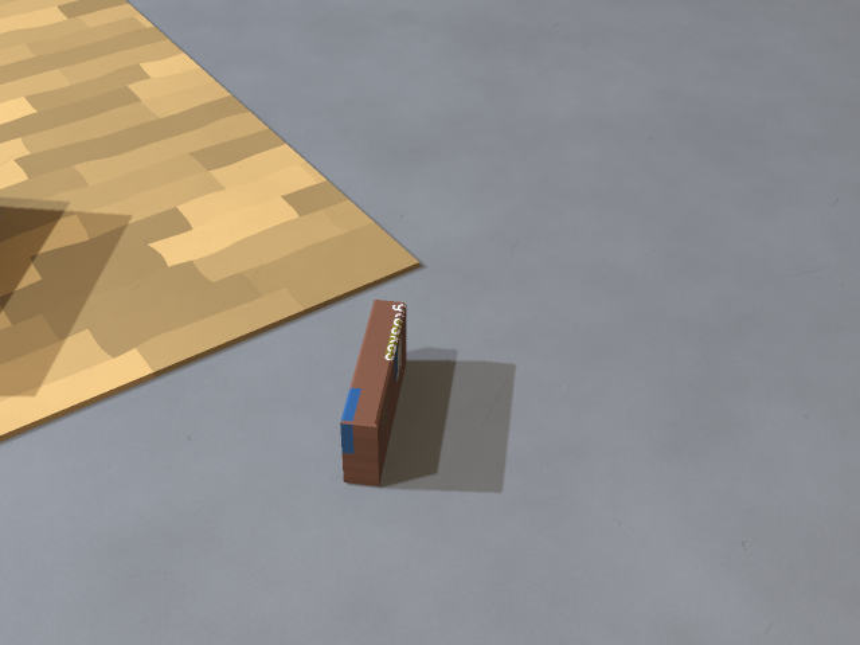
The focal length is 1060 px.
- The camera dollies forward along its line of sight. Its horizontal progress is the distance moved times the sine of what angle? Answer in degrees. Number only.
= 49
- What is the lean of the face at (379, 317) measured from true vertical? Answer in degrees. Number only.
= 89
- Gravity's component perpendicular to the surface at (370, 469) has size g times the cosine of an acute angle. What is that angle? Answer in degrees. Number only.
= 90
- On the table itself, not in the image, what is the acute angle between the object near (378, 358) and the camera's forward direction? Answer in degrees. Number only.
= 7
